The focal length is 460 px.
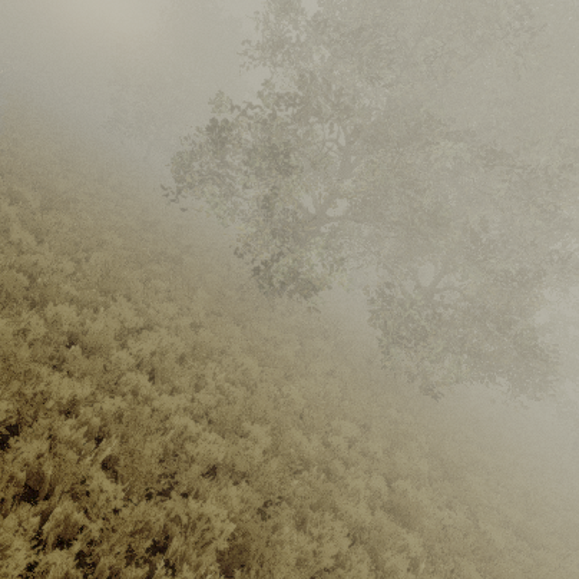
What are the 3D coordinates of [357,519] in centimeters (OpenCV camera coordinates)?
(103, 358, 787)

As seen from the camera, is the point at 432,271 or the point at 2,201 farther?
the point at 432,271

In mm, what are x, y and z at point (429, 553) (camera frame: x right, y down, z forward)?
(2242, 4283, 8358)

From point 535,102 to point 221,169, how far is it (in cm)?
1222

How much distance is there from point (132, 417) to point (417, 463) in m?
7.54

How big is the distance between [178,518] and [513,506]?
11.0 m

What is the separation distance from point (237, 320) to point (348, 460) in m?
5.69

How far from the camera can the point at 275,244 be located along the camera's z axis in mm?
16544

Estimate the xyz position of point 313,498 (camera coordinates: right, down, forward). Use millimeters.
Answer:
(332, 3305, 7903)

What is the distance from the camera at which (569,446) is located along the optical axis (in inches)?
1147

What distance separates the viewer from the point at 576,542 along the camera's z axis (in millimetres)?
13630

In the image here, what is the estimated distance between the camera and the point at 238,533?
5.93 m

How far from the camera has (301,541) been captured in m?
6.65

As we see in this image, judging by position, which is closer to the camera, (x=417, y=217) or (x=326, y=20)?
(x=326, y=20)

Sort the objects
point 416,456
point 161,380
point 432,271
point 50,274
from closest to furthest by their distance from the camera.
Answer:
1. point 161,380
2. point 50,274
3. point 416,456
4. point 432,271

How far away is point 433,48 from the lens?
13424 millimetres

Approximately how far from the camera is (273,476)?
7.36 meters

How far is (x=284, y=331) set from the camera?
54.2ft

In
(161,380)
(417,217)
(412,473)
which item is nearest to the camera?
(161,380)

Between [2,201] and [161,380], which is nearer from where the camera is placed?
[161,380]

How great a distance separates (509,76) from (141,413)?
1928cm
